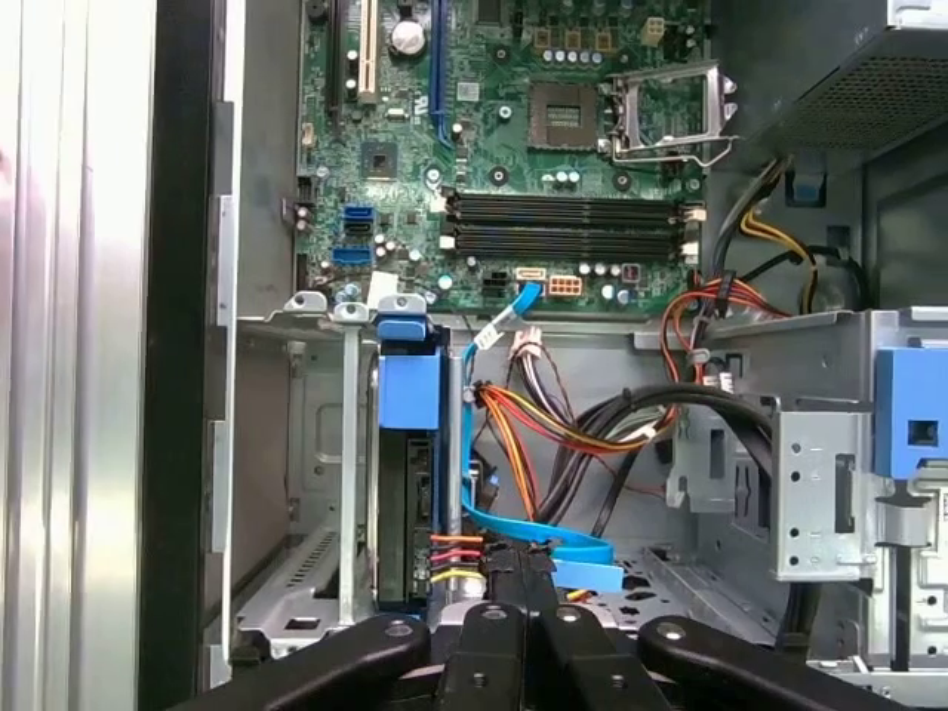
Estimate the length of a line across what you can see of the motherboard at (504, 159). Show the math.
Real size ≈ 23.1 cm
Opposite edges: (298, 159), (689, 159)
Size in pixels = 689 - 298 = 391 px
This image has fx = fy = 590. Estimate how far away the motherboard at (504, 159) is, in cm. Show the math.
Depth = focal length · real size / size in pixels = 590 · 23.1 / 391 = 34.9 cm
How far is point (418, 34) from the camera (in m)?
0.346
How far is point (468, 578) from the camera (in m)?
0.204
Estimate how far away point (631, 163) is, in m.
0.353
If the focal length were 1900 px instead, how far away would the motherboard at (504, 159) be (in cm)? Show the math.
Depth = focal length · real size / size in pixels = 1900 · 23.1 / 391 = 112.3 cm
